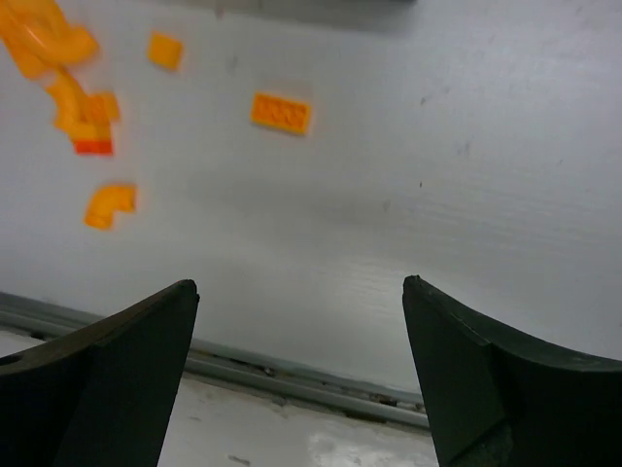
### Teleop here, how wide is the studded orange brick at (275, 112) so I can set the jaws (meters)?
0.017 m

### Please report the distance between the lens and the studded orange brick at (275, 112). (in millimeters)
219 mm

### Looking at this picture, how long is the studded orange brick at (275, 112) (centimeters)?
3.4 cm

